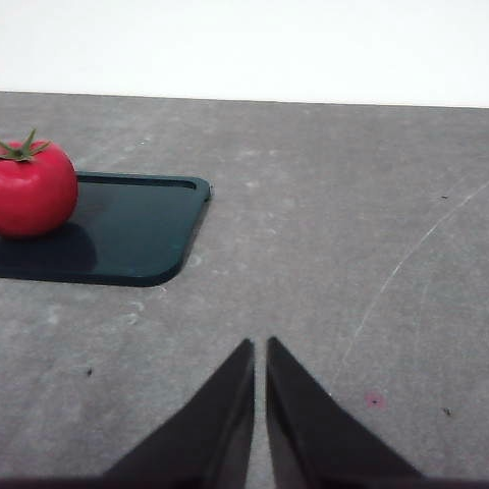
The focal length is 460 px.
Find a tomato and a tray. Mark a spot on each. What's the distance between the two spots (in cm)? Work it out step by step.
Tomato: pixel (17, 185), depth ≈ 33.1 cm
Tray: pixel (128, 234), depth ≈ 37.4 cm
Gap across the image ≈ 7.5 cm
Depth gap = 37.4 − 33.1 = 4.3 cm
Total distance = √(gap across the image² + depth gap²) = √(7.5² + 4.3²) = 8.6 cm
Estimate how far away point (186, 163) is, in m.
0.505
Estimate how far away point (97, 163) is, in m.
0.499
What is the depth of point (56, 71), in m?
0.699
